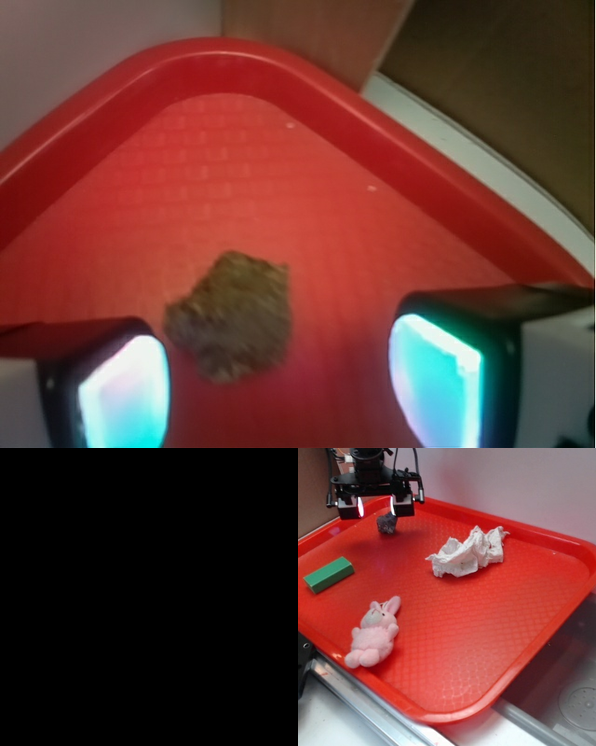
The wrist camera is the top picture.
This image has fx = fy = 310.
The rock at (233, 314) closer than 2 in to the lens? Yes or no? No.
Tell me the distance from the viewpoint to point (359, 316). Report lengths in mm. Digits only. 109
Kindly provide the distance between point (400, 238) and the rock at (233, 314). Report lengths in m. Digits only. 0.077
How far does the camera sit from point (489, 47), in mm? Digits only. 124
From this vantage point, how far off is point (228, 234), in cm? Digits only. 11.1
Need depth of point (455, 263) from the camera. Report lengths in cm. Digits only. 12.3
